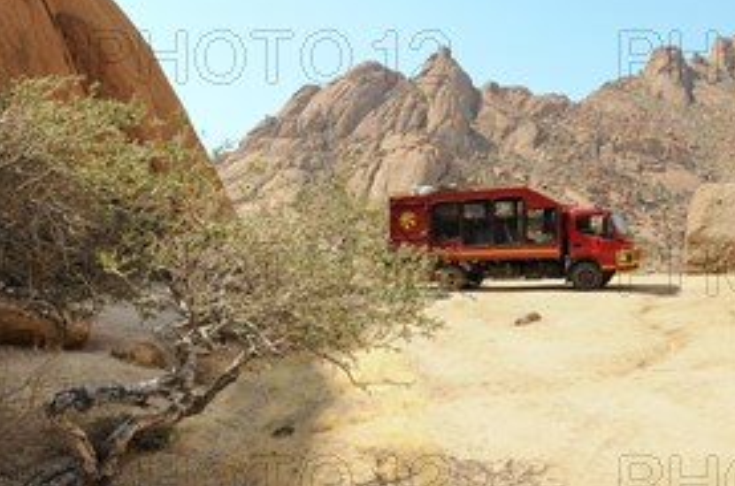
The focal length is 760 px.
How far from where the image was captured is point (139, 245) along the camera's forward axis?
883cm

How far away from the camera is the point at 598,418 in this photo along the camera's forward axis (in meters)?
10.3

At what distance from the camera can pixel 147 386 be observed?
28.1 ft

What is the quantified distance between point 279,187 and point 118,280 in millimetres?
3116

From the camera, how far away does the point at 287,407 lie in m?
11.9

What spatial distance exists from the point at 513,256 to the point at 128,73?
14.5 m

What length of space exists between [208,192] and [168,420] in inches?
110

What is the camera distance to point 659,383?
37.9 ft

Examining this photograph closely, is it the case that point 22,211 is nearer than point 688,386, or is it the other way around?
point 22,211

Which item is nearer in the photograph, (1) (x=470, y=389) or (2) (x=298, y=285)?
(2) (x=298, y=285)

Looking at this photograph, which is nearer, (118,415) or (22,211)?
(22,211)

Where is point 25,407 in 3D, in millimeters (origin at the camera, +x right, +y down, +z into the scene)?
(-4575, 2208, 9785)

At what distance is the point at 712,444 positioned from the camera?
29.0 ft

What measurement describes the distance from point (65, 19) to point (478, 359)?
18.0 meters

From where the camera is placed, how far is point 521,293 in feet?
69.0

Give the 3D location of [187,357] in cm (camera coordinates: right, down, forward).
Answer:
(-212, 136, 872)

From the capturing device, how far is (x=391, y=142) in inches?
3039

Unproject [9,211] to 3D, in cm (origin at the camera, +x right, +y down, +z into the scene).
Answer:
(-380, -31, 802)

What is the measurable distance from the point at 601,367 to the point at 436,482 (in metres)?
5.25

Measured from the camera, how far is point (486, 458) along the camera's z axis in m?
9.51

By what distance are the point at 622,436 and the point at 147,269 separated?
6.26 meters

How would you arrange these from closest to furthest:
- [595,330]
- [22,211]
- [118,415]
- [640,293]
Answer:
[22,211]
[118,415]
[595,330]
[640,293]

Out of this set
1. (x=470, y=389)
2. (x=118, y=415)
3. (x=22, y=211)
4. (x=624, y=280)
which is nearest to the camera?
(x=22, y=211)
